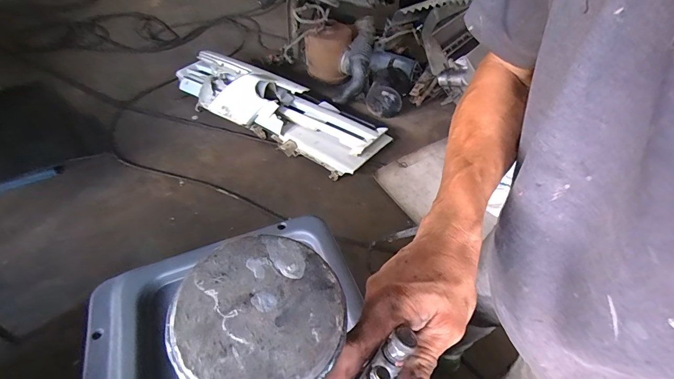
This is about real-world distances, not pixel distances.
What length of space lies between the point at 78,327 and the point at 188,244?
1.447 feet

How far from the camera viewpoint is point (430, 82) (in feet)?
5.75

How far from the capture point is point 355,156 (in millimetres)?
1594

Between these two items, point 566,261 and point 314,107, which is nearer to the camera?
point 566,261

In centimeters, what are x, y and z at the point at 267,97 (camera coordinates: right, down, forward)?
(-34.0, -44.9, 169.8)

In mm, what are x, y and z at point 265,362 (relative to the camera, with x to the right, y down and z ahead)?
(-29, 71, 143)

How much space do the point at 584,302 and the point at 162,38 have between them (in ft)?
8.89

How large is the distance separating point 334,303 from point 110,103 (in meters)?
2.17

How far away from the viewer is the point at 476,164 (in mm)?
303

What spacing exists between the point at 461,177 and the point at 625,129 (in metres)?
0.11

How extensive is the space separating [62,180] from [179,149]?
1.567 feet

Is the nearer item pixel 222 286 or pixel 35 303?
pixel 222 286

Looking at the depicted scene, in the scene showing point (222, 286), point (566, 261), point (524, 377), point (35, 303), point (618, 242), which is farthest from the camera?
point (35, 303)

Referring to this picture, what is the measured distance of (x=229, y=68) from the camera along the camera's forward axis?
1.85 metres

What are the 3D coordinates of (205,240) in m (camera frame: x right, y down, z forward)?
(-0.549, 0.211, 1.457)

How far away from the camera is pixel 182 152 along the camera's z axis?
1689 mm

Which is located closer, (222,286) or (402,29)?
(222,286)

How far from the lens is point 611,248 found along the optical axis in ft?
0.75

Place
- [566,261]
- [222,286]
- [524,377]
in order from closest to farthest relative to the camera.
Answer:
[222,286]
[566,261]
[524,377]

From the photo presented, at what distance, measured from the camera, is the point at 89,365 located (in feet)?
1.61

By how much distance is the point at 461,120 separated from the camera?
347mm

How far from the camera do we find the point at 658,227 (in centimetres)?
18.3

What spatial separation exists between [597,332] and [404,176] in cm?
138.5
